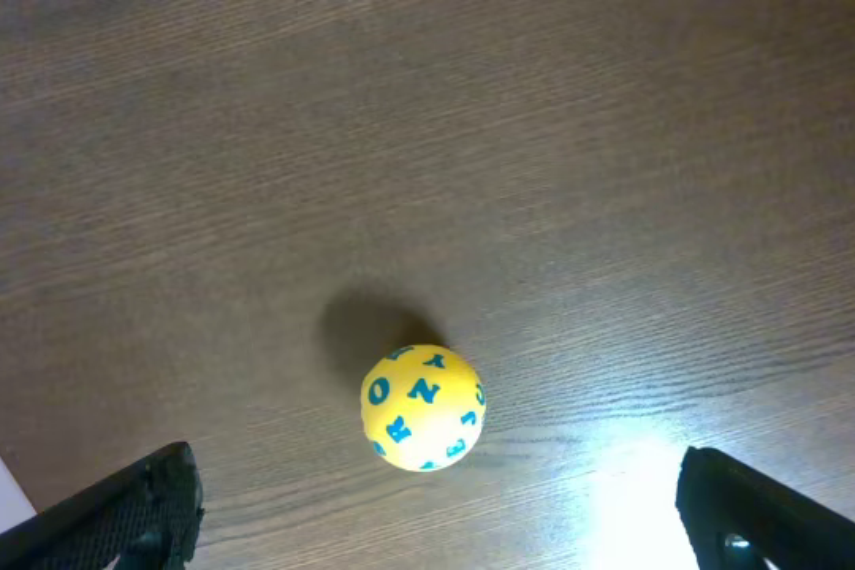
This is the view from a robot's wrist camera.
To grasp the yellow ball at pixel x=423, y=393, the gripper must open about 6.2 centimetres.
